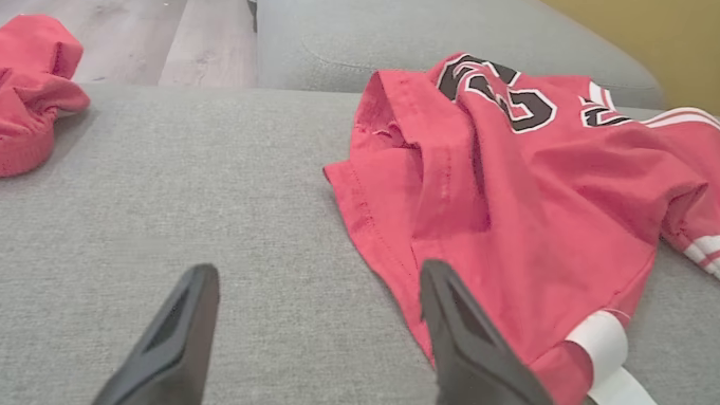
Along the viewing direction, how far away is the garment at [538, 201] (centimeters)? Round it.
29 centimeters.
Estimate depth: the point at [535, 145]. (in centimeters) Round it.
35 centimeters.
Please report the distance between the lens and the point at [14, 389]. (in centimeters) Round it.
18 centimeters.
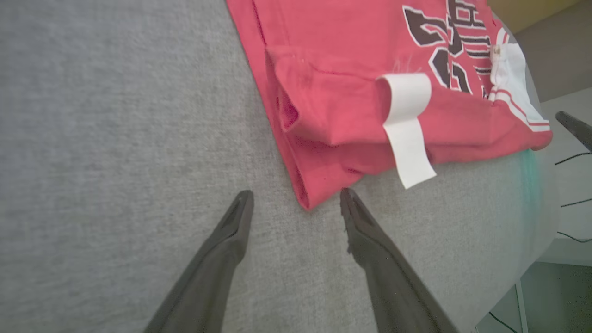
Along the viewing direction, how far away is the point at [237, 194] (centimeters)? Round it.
10 centimeters.
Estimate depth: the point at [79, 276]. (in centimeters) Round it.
7 centimeters.
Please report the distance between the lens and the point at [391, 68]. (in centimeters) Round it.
15 centimeters.
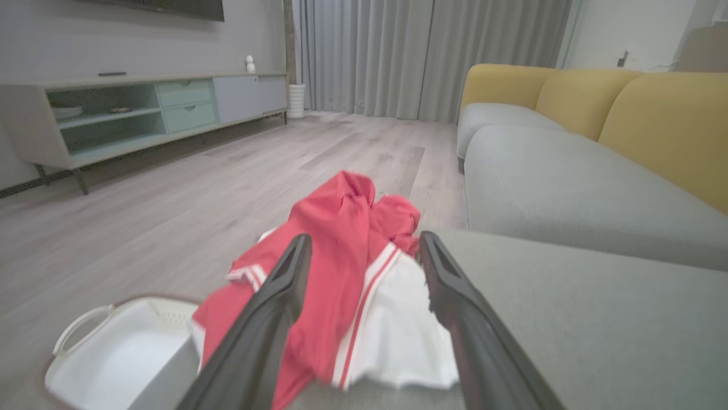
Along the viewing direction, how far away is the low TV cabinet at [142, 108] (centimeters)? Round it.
160 centimeters.
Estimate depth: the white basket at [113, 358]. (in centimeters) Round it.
50 centimeters.
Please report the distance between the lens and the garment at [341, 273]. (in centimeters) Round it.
26 centimeters.
